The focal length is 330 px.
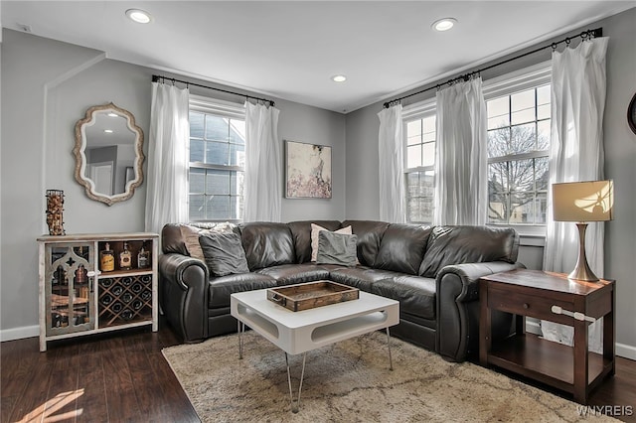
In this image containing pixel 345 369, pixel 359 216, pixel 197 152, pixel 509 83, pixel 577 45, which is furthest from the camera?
pixel 359 216

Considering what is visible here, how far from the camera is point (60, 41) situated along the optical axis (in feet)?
9.73

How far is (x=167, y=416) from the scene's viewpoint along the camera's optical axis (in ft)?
5.67

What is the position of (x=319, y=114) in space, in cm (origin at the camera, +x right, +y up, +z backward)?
(2, 140, -482)

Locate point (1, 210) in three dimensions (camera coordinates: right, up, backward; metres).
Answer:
(-2.61, 0.01, -2.75)

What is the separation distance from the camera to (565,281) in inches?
85.0

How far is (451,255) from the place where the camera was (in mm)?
3004

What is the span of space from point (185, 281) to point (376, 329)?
153cm

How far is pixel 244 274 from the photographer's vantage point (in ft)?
10.2

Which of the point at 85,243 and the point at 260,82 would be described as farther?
the point at 260,82

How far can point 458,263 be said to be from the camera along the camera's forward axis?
2.92 metres

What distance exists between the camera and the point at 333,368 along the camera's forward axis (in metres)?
2.25

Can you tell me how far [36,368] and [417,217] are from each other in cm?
378

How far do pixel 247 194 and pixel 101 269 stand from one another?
1.69 metres

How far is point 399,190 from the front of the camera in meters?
4.14

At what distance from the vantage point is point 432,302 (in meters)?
2.46

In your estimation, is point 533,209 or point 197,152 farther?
point 197,152

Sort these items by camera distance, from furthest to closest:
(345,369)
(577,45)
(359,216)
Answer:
(359,216)
(577,45)
(345,369)

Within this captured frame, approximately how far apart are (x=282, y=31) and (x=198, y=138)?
1.67m

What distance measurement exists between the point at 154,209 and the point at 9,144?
4.00 feet

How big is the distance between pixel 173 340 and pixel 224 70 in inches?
105

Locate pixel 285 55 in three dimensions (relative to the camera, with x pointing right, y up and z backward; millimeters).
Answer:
(-308, 1494, -3182)

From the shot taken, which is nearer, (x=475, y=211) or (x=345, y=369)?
(x=345, y=369)
